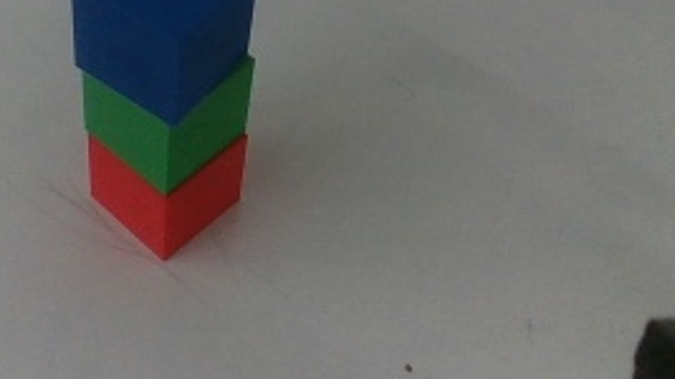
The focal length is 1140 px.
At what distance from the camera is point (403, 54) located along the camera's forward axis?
0.601 metres

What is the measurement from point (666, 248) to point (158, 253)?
0.241m

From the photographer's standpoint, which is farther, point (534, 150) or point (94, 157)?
point (534, 150)

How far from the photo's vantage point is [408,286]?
527mm

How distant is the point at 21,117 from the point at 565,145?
27.1 cm

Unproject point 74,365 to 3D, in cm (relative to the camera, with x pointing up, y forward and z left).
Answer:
(-7.3, 47.8, 11.0)

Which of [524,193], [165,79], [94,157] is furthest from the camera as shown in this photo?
[524,193]

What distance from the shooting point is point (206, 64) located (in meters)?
0.418

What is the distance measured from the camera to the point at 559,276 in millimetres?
545

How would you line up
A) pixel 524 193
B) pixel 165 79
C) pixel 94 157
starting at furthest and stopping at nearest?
pixel 524 193 > pixel 94 157 > pixel 165 79

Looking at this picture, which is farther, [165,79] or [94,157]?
[94,157]

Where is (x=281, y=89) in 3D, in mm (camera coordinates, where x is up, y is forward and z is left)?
(50, 573, 28)

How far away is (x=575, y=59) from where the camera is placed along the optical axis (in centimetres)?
62.3

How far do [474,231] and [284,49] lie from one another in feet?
0.438

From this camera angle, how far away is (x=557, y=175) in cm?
57.8

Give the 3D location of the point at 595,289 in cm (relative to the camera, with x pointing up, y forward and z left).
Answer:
(-4.5, 54.5, -11.7)

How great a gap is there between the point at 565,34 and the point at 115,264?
0.280m

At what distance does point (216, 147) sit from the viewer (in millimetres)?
477

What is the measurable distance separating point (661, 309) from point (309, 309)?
16.3cm

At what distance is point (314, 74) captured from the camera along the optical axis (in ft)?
1.909

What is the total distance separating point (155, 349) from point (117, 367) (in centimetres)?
1.8

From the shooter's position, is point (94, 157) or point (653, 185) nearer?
point (94, 157)

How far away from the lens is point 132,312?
49.5 centimetres
